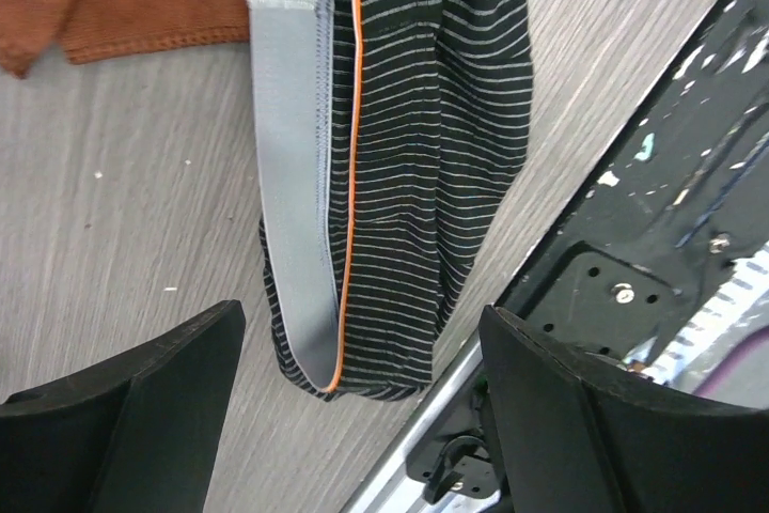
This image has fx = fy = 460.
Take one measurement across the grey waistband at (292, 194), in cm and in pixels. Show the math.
Actual size ≈ 2.8 cm
Edges: (261, 196), (326, 192)
Size in the image = sqrt((326 - 261)^2 + (196 - 192)^2) = 65 px
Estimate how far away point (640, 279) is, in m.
0.243
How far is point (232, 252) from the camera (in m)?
0.245
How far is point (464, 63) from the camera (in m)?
0.173
